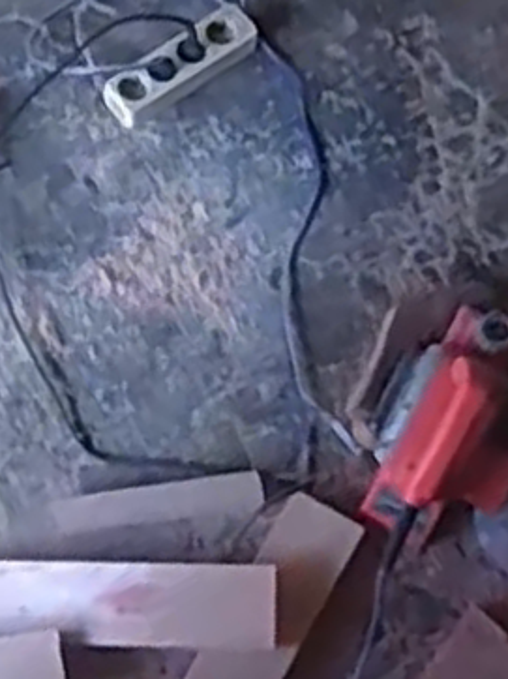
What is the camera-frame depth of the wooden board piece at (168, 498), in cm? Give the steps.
Edges: (53, 520), (263, 490)
Real size across the view ≈ 22.7 cm
Apparent size = √((263 − 53)² + (520 − 490)²) = 212 px
Focal length ≈ 1210 px
Distance = focal length × real size ÷ apparent size = 1210 × 22.7 ÷ 212 = 129.6 cm
